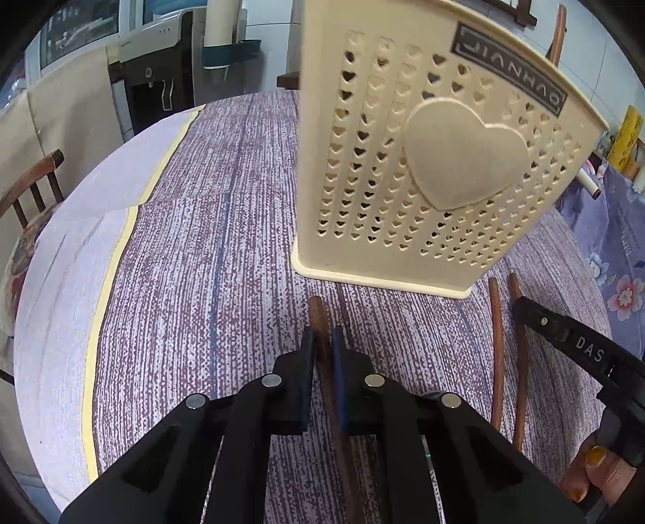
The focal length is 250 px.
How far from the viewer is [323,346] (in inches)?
4.97

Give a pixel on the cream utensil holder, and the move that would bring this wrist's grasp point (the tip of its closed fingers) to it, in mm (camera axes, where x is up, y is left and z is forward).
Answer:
[403, 169], offset (74, -31, -44)

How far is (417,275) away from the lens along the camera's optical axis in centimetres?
14.5

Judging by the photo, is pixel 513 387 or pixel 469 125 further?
pixel 513 387

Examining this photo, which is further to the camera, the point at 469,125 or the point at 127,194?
the point at 127,194

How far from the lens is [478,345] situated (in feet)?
0.450

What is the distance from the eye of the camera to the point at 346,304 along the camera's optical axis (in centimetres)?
14.5

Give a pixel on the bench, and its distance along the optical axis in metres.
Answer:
[182, 282], 0.139 metres

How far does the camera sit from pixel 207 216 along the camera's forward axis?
174mm

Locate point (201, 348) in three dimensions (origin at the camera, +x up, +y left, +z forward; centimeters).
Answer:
(-4.2, 6.6, 11.8)

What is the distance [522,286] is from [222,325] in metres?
0.246

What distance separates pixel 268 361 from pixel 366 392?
6.4 centimetres

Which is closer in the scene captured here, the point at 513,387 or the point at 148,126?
the point at 513,387

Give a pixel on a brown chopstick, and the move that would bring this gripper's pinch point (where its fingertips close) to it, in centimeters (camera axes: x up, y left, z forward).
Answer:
(319, 319), offset (0.8, 0.2, 0.5)

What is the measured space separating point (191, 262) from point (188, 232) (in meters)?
0.030

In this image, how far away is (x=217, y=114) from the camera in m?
0.301

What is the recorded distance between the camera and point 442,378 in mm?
123

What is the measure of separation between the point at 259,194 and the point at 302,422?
0.573ft

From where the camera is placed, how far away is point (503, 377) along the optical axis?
0.121 meters

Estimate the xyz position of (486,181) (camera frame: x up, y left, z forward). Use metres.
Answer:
(0.037, -0.068, 0.082)
